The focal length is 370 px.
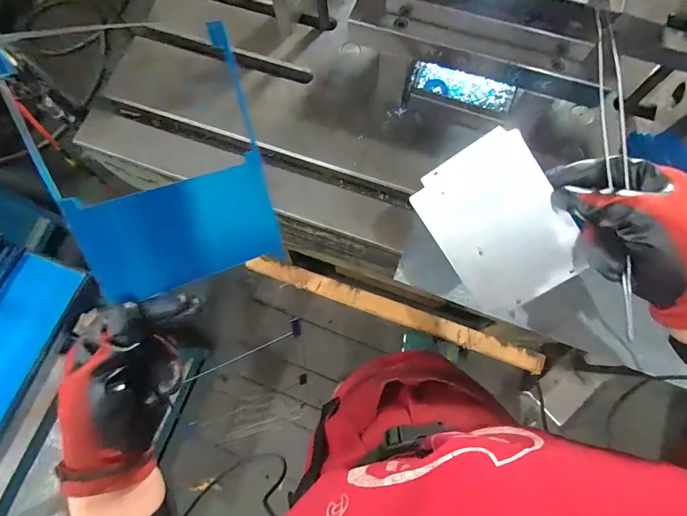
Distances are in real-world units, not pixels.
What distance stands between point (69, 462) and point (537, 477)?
30.7 cm

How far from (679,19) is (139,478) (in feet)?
2.41

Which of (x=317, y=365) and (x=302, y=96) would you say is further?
(x=317, y=365)

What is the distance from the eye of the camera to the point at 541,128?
1.653 feet

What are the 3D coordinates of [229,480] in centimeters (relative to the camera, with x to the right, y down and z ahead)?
(-36.6, 71.2, 118.1)

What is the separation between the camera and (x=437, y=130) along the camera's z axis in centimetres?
56.3

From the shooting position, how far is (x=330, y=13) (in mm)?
603

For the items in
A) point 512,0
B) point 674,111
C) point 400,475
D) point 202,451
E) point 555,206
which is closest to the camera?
point 400,475

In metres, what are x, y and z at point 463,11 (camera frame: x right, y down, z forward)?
(0.139, -0.285, 0.426)

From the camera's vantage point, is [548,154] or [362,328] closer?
[548,154]

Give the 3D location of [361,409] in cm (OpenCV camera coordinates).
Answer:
(2.0, 16.7, 40.6)

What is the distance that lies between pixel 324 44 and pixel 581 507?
2.068ft

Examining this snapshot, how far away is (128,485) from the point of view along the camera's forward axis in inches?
10.99

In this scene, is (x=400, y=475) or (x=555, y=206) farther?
(x=555, y=206)

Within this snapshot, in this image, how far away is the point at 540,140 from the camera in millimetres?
512

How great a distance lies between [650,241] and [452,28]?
33.3 cm

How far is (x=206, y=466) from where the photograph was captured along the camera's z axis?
1.15m

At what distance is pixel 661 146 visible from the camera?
18.16 inches

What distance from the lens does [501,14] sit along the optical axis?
415 millimetres

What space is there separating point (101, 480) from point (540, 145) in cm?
60.7

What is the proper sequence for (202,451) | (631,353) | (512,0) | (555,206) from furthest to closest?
(202,451) > (631,353) > (512,0) > (555,206)

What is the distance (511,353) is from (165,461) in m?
1.13

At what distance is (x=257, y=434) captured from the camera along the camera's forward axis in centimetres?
121.5
